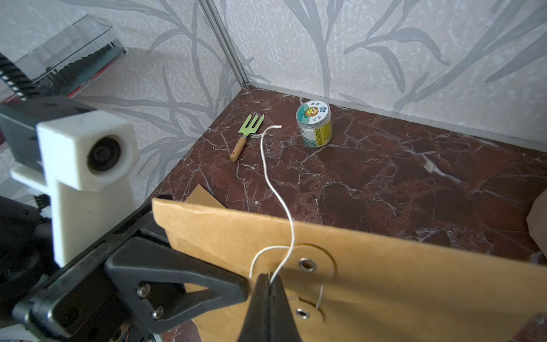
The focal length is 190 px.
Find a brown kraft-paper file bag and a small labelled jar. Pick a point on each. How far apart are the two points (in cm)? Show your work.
Brown kraft-paper file bag: at (403, 290), depth ≈ 8.4 cm
Small labelled jar: at (314, 112), depth ≈ 47.6 cm
Difference in the image plane ≈ 19.5 cm
Depth difference = 47.6 - 8.4 = 39.2 cm
Distance = √(difference in the image plane² + depth difference²) = √(19.5² + 39.2²) = 43.8 cm
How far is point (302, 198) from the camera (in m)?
0.468
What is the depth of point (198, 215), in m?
0.100
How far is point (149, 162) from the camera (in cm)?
69.9
